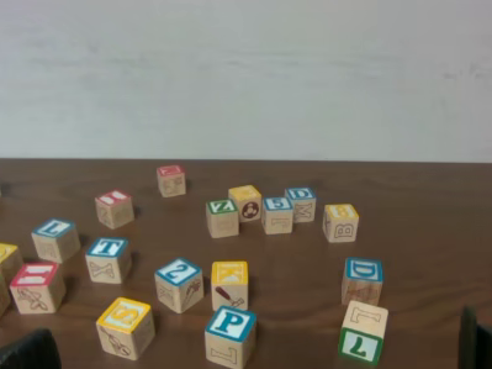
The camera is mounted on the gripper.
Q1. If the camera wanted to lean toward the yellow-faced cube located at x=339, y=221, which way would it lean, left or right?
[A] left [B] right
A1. [B] right

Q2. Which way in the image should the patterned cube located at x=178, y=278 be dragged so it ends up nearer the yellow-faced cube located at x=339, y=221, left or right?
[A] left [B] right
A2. [B] right

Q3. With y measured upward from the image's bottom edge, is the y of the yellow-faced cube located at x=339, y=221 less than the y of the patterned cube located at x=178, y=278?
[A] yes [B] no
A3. [B] no

